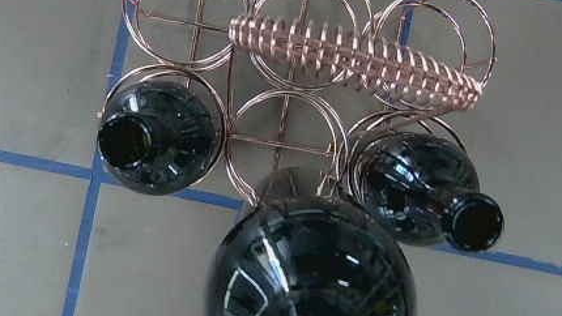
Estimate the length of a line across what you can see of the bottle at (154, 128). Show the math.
True span ≈ 6.9 cm
Endpoints: (139, 82), (176, 191)
Apparent span = √((176 − 139)² + (191 − 82)²) = 115 px
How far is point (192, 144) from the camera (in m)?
0.361
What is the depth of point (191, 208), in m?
0.532
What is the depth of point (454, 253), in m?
0.544
